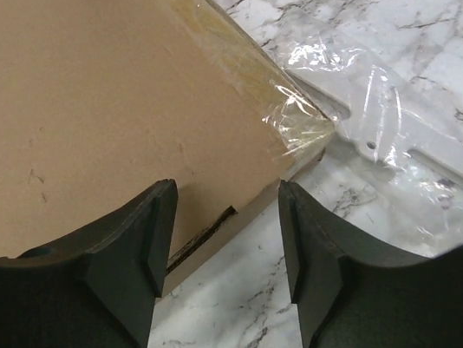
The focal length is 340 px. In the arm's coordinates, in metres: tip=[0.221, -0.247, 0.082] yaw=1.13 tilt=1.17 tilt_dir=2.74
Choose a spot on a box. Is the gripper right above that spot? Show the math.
Box: pixel (111, 82)
Where the gripper would land: (229, 192)
Error right in the image ≈ -0.063 m
Error up in the image ≈ 0.059 m
Image right, in the arm's axes = (cos(yaw), sin(yaw)) = (cos(1.13), sin(1.13)) = (0.427, 0.904)
Image up, in the arm's axes = (-sin(yaw), cos(yaw)) = (-0.904, 0.427)
Move = error right × image right + error up × image up = -0.063 × (0.427, 0.904) + 0.059 × (-0.904, 0.427) = (-0.080, -0.032) m
New position = tip + move = (0.221, -0.247) + (-0.080, -0.032) = (0.141, -0.279) m
Distance to move = √((-0.080)² + (-0.032)²) = 0.086 m
Lined up (within 0.02 m)? 0.086 ≥ 0.02, so no
